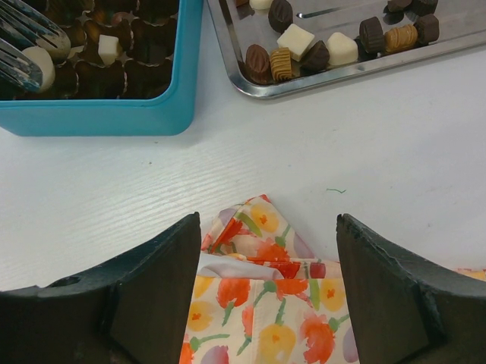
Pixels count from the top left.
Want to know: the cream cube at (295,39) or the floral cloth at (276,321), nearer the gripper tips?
The floral cloth
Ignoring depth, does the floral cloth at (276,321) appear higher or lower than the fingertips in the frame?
Lower
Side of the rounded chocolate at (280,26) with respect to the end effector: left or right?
Right
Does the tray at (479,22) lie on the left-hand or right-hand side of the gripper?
Right
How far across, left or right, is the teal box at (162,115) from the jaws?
Left: 9 cm
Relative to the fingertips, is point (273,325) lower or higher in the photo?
Lower
